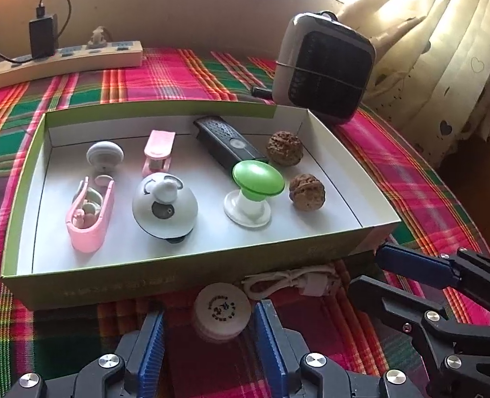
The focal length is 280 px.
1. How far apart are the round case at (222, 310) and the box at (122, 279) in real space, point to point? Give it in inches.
The distance is about 1.9 in.
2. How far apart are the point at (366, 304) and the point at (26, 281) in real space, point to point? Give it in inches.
The distance is about 6.2 in.
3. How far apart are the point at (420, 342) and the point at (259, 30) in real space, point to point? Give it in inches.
The distance is about 23.6 in.
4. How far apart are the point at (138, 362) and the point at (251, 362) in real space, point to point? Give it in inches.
The distance is about 2.7 in.
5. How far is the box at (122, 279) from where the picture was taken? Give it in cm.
Close to 10.4 cm.
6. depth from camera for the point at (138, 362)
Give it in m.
Estimated at 0.070 m.
